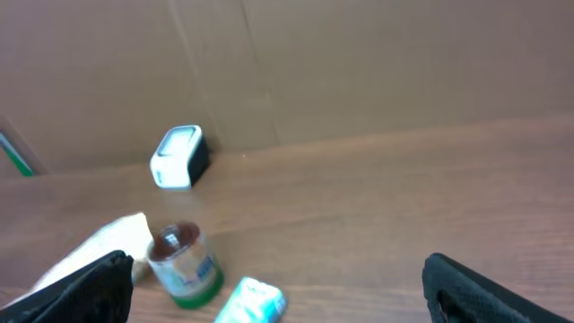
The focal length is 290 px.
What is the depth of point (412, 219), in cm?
39.3
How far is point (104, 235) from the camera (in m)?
0.416
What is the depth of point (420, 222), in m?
0.385
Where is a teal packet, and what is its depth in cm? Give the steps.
Pixel: (256, 304)
Endpoints: (229, 300), (285, 300)
Size in pixels = 285 - 229 = 56 px
Actual size ≈ 6.1 cm
Depth = focal length × actual size / size in pixels = 290 × 6.1 / 56 = 31.6 cm
